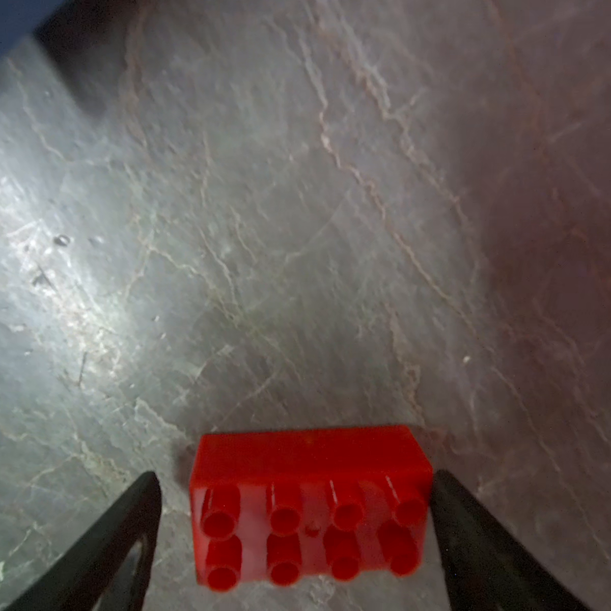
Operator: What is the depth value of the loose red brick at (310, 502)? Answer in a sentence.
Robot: I'd estimate 9 cm.
